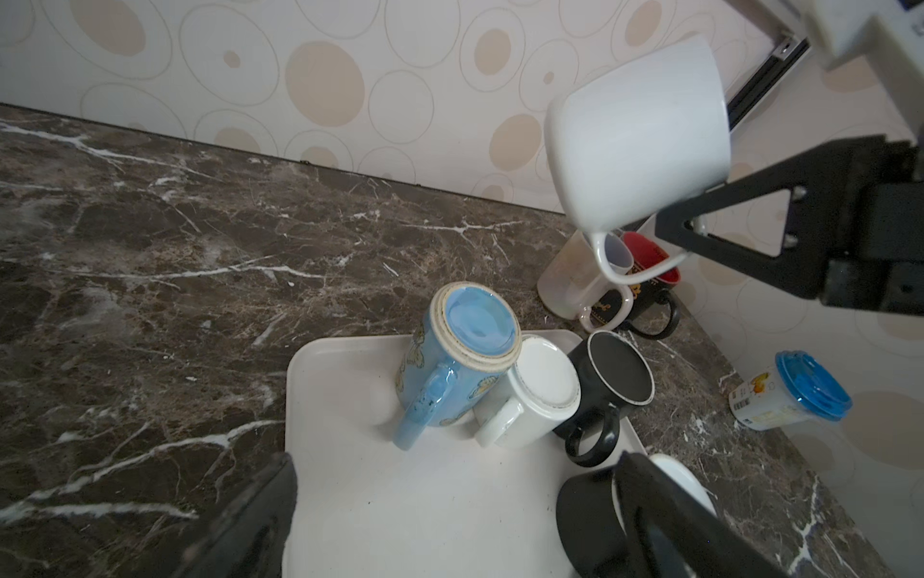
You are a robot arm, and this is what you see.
In photo terms, if a rope tied to the black mug at (614,372) is pulled rightwards, does the black mug at (614,372) move away from the centre or toward the centre? Format: JSON
Answer: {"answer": "away from the centre"}
Which answer, right or left, is the true side of the gripper where the black mug at (614,372) sits in the camera view? Format: JSON
Answer: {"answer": "right"}
